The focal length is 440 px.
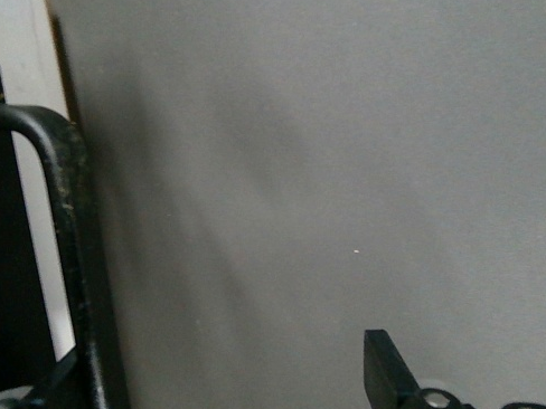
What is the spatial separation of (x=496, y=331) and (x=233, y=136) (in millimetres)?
192

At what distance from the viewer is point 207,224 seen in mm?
277

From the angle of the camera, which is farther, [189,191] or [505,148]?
[189,191]

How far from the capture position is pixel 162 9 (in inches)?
10.03

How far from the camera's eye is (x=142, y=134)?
10.78 inches

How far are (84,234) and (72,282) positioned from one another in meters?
0.013

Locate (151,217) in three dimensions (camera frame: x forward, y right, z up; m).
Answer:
(0.284, -0.080, -0.008)

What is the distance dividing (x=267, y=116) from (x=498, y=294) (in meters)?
0.168

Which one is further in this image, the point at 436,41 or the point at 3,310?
the point at 436,41

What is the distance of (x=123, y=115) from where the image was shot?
0.898 feet

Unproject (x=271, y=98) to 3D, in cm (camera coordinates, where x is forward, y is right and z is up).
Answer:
(25.3, -0.1, 6.2)

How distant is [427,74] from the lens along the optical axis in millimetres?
234

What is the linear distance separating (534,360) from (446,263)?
7.6cm

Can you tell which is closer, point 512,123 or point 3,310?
point 3,310

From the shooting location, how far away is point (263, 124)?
257 mm

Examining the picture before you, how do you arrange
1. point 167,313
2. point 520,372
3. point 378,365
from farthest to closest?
point 167,313 > point 520,372 > point 378,365

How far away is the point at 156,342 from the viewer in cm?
30.3

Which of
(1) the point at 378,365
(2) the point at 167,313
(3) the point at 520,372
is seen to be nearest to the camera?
(1) the point at 378,365

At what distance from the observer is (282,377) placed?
0.946ft

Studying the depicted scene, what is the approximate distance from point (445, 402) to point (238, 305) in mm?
192

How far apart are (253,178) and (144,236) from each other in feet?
0.281

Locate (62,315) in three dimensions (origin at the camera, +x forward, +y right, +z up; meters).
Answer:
(0.159, -0.078, -0.041)

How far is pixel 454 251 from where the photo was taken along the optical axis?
25.0cm
